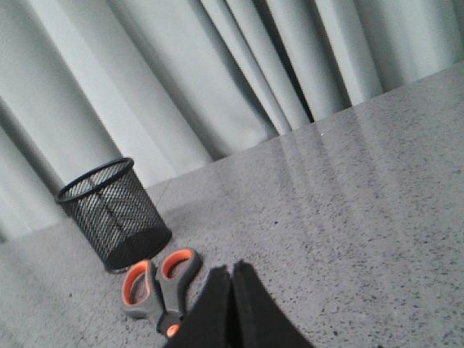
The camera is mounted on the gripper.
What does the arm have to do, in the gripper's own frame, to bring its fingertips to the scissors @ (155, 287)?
6.4 cm to the left; 13.2 cm down; 19.5 cm forward.

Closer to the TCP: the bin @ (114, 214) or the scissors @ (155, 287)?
The scissors.

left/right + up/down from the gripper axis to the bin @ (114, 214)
11.7 cm to the left; 10.0 cm down.

